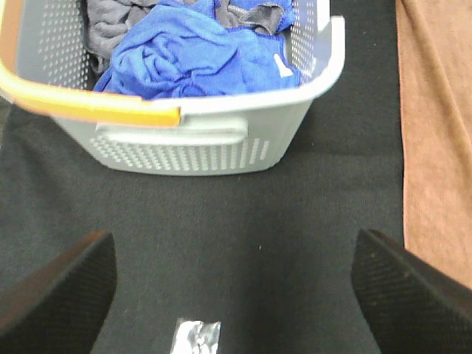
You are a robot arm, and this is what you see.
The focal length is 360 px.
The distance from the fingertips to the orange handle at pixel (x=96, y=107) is 7 inches.
